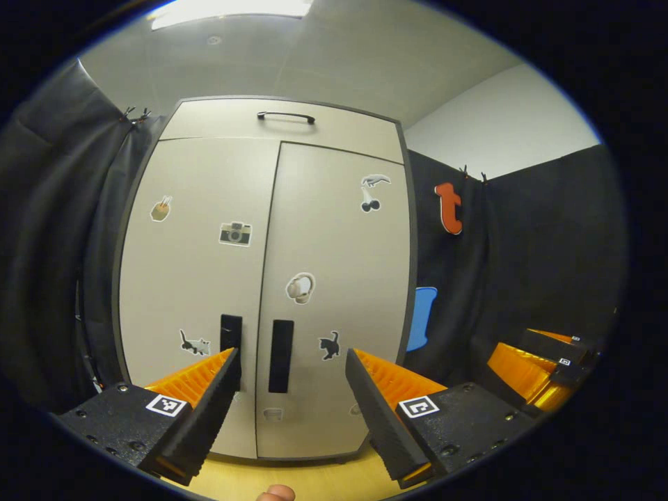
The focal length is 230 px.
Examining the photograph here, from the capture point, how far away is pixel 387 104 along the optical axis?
57.63 inches

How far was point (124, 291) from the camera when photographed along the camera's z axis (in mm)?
203

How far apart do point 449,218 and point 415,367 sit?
68.6 centimetres

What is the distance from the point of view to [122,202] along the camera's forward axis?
0.482 m

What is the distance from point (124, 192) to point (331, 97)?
1670mm

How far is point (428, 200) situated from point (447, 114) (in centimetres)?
133.6

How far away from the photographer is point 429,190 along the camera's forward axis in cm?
83.2

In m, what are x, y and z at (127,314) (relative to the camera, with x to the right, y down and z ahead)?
(-0.284, 0.105, 0.199)

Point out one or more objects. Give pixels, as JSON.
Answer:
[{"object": "dark door handles", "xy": [281, 355]}]

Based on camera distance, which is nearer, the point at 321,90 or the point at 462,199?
the point at 462,199

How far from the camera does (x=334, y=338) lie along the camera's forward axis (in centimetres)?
28.2

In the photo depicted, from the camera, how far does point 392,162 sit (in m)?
0.374

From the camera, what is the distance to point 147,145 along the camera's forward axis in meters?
0.528

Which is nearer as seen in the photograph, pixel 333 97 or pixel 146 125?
pixel 146 125

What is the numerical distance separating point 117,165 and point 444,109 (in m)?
2.245

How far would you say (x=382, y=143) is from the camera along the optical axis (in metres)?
0.371

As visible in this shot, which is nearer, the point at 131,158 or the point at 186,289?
the point at 186,289

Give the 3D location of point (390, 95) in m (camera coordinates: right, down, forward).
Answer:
(0.544, -1.435, 1.377)
